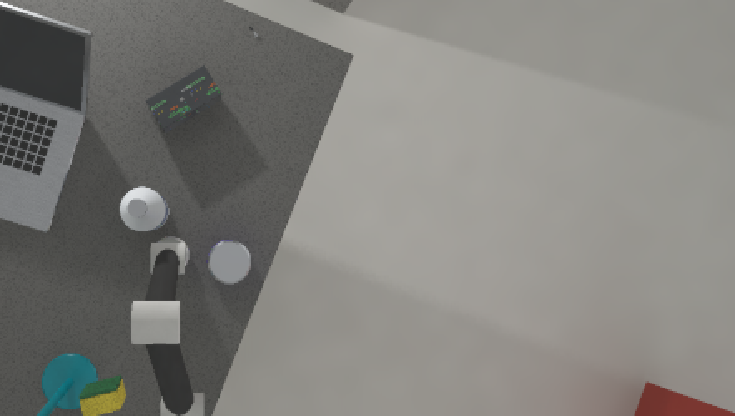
measured depth of the box located at (183, 99) = 1.37 m.
depth reading for the can located at (228, 262) = 1.42 m.
depth at the spot at pixel (34, 24) = 1.21 m.
viewer distance to the spot at pixel (35, 147) = 1.36 m.
more remote of the spot at pixel (411, 220) and the spot at pixel (30, 225) = The spot at pixel (411, 220).
camera range to the spot at pixel (348, 312) = 2.30 m.
est. distance the box located at (183, 99) to the can located at (228, 262) = 0.32 m.
